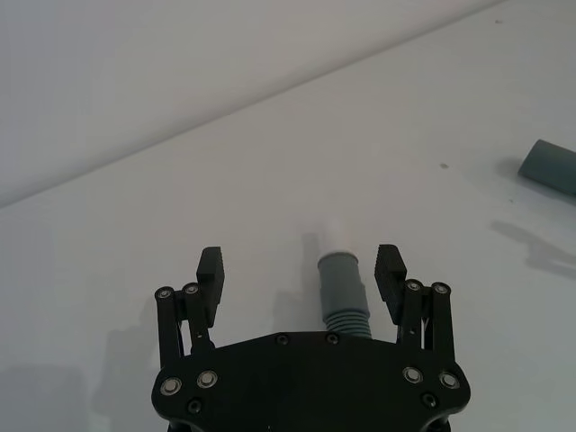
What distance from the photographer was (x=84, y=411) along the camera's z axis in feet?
0.564

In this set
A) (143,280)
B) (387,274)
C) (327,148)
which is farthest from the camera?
(327,148)

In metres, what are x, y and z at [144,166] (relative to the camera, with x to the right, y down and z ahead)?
(-0.111, -0.039, 0.276)

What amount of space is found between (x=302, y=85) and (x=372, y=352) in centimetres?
31.0

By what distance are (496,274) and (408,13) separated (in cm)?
33.0

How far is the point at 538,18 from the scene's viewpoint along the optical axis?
474mm

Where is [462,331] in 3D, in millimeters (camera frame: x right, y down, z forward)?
(102, 66, 205)

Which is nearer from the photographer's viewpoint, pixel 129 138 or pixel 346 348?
pixel 346 348

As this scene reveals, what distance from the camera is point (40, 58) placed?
229mm

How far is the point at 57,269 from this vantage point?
0.717 feet

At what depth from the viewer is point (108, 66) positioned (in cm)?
25.7

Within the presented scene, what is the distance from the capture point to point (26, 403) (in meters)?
0.173

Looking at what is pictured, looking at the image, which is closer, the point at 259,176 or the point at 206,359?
the point at 206,359

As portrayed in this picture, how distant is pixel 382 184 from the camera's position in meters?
0.277

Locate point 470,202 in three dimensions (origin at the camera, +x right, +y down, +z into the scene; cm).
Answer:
(14.0, -1.1, 26.9)

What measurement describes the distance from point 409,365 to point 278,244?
0.148 metres

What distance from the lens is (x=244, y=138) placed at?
11.76 inches

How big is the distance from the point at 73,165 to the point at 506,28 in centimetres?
53.4

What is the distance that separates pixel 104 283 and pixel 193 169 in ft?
0.341

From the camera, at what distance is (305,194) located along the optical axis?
264mm

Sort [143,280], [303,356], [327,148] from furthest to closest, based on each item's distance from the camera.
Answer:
[327,148] → [143,280] → [303,356]

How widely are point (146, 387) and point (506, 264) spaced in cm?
23.2

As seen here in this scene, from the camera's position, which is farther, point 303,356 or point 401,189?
point 401,189
